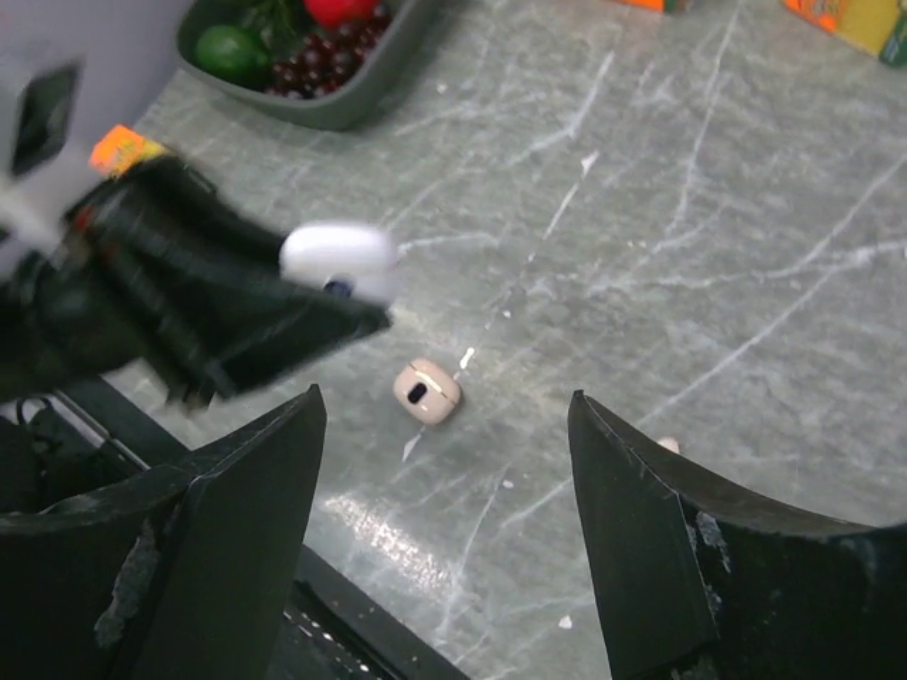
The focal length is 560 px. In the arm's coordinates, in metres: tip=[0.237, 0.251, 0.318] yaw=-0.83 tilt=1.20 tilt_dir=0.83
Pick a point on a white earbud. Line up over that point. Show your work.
White earbud: pixel (345, 258)
Spot straight below the gripper: (555, 481)
Error right in the image ≈ -0.066 m
Error up in the image ≈ 0.082 m
Image right, in the arm's axes = (cos(yaw), sin(yaw)) = (cos(-0.83), sin(-0.83)) = (0.675, -0.738)
Image up, in the arm's axes = (-sin(yaw), cos(yaw)) = (0.738, 0.675)
Move = error right × image right + error up × image up = -0.066 × (0.675, -0.738) + 0.082 × (0.738, 0.675) = (0.016, 0.104) m
New position = tip + move = (0.237, 0.251) + (0.016, 0.104) = (0.253, 0.355) m
Distance to move = √(0.016² + 0.104²) = 0.105 m
Lined up already (within 0.02 m)? 0.105 ≥ 0.02, so no
